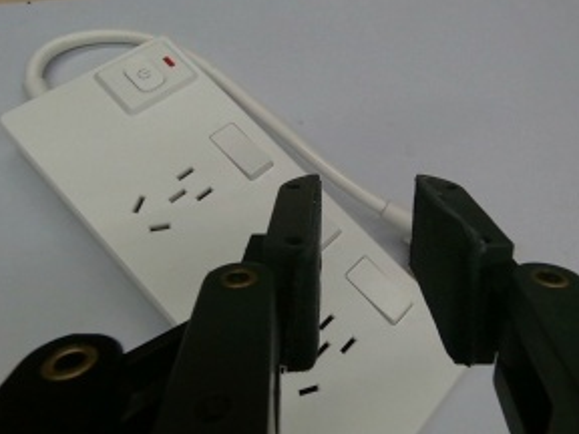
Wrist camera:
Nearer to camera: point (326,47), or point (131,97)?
Point (131,97)
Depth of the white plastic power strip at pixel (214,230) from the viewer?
19.1 cm
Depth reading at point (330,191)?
23.3 cm
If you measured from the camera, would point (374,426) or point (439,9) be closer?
Point (374,426)
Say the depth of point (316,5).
28.6 cm
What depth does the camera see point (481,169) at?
25.0 cm
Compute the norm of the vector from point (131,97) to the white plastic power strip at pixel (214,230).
7.6 cm
